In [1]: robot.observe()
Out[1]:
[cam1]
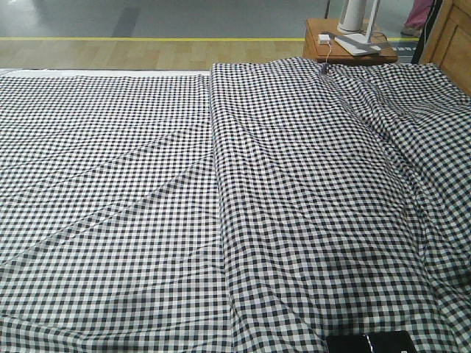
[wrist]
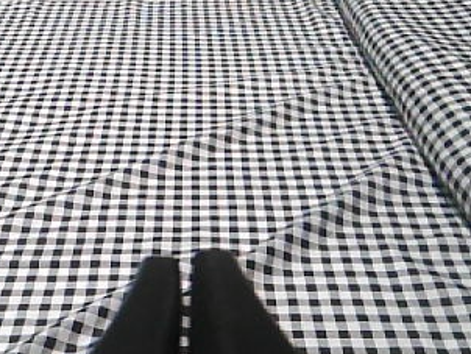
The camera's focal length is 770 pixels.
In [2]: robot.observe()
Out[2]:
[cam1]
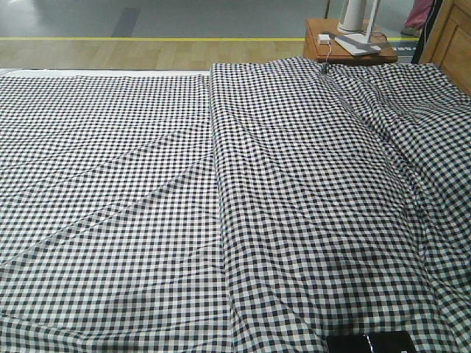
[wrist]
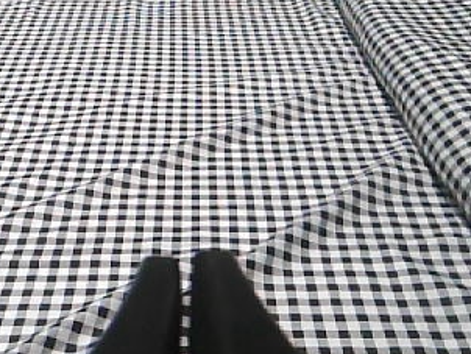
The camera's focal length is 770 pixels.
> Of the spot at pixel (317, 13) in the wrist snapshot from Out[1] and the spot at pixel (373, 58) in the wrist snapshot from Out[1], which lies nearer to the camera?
spot at pixel (373, 58) in the wrist snapshot from Out[1]
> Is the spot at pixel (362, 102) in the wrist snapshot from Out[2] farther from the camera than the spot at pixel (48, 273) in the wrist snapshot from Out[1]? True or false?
True.
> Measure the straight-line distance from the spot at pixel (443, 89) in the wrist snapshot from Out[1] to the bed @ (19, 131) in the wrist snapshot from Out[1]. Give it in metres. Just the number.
0.551
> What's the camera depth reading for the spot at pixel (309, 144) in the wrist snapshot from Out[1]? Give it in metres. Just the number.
0.995
